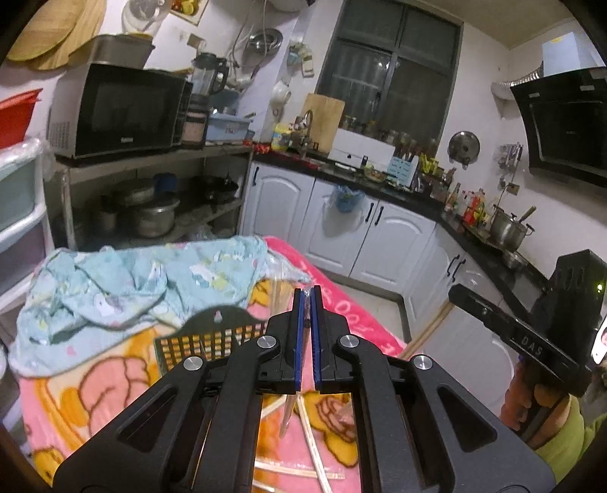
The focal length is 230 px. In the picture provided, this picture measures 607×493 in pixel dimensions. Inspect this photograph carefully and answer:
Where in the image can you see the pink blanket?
(114, 394)

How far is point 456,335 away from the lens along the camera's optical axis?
0.79 metres

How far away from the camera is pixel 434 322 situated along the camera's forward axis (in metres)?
0.18

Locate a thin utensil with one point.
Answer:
[287, 415]

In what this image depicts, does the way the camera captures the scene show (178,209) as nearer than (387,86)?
Yes

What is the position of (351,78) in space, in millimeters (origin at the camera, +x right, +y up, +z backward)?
(432, 1465, -1701)

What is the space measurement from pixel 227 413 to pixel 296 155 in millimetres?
1890

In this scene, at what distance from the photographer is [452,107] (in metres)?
1.44

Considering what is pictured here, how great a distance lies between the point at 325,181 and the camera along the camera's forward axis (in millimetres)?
1383

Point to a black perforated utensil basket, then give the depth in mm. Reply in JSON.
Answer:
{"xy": [212, 338], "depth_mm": 274}

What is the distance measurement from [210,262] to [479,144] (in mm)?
2098

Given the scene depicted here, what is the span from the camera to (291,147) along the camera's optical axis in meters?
1.85

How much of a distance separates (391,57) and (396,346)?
2.22 m

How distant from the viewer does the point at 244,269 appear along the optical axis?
569 mm

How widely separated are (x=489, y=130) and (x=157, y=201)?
239.5 centimetres

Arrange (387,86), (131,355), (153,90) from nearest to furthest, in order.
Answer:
(131,355) < (153,90) < (387,86)

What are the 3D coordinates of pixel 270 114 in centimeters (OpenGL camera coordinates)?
(-25.5, 99.5, -163.2)

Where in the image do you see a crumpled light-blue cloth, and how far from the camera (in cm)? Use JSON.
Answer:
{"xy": [125, 280], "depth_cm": 36.1}

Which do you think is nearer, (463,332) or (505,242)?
(463,332)

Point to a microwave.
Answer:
(118, 110)

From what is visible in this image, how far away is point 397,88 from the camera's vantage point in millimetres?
1604

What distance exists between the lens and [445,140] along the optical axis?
1.56 m
